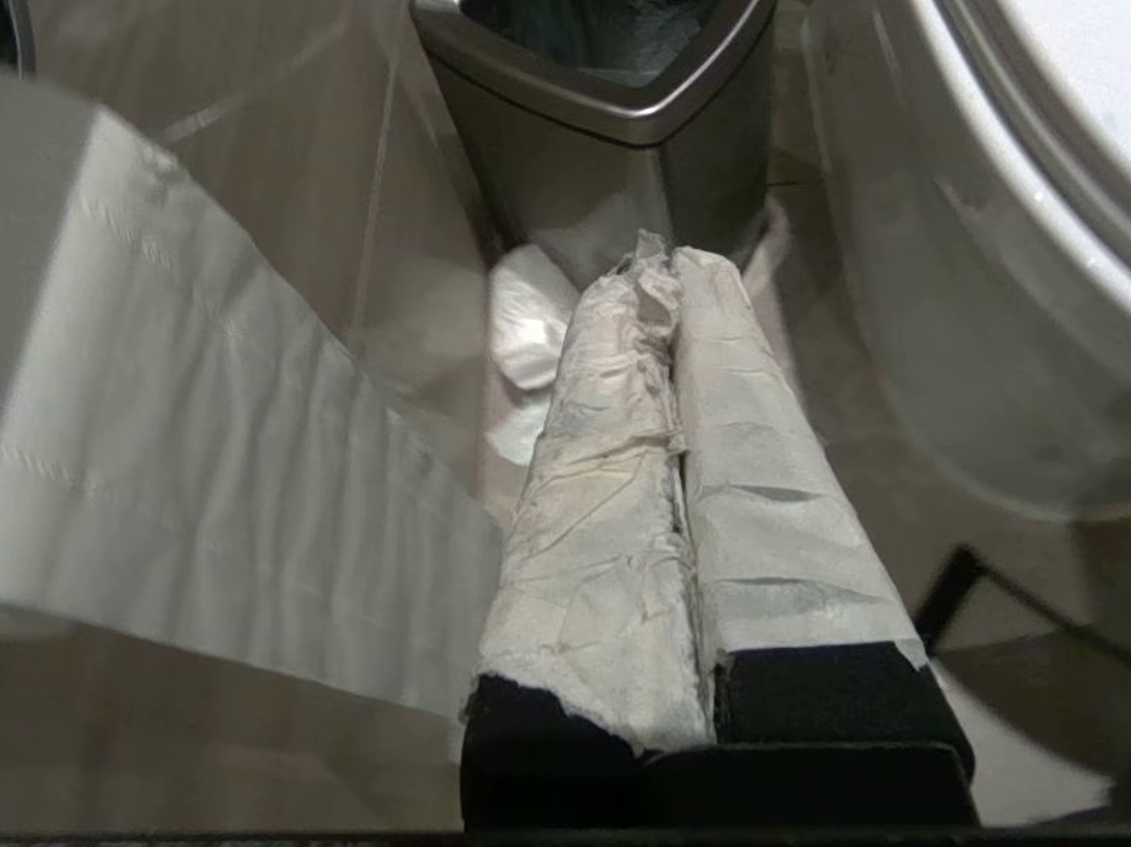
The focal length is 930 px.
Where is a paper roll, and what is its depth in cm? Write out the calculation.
Location: (72, 433)
Endpoints: (75, 620), (147, 142)
Apparent size = sqrt((147 - 75)^2 + (620 - 142)^2) = 483 px
Actual size: about 10.2 cm
Distance from the camera = focal length * actual size / apparent size = 930 * 10.2 / 483 = 19.6 cm
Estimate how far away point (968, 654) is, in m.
0.652
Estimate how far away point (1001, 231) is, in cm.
38.6
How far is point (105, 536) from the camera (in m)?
0.186
